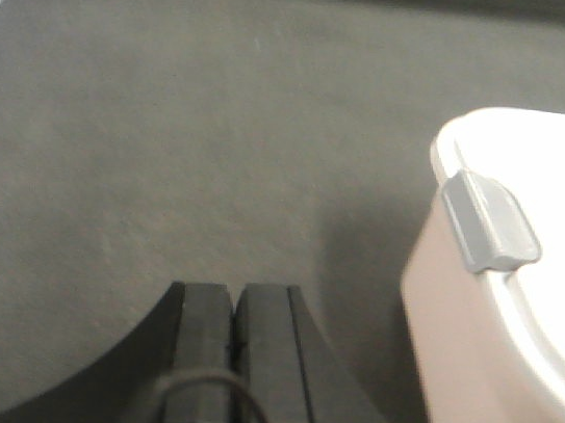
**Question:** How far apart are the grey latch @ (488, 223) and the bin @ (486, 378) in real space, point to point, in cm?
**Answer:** Looks like 8.1 centimetres.

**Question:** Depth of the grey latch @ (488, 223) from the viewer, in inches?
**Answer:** Maybe 10.2 inches.

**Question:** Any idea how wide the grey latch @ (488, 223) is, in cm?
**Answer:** 3.6 centimetres wide.

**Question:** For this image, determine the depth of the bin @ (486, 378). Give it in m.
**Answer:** It's about 0.266 metres away.

